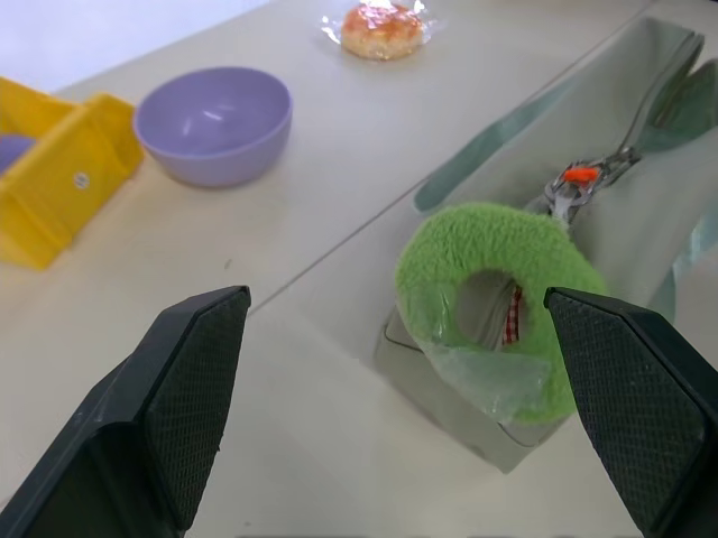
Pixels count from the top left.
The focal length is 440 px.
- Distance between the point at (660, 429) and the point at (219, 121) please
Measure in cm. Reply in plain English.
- The segment joining the point at (660, 429) and the point at (219, 121) has a length of 44.9 cm.
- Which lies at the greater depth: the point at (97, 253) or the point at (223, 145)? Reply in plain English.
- When the point at (97, 253) and the point at (223, 145) are compared by camera distance, the farther is the point at (223, 145).
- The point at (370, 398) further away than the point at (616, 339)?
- Yes
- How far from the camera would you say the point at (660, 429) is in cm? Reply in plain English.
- The distance between the lens and the point at (660, 429) is 6.5 cm.
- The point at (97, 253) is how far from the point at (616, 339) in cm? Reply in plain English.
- The Euclidean distance from the point at (616, 339) to the point at (97, 253) measures 38.4 cm.
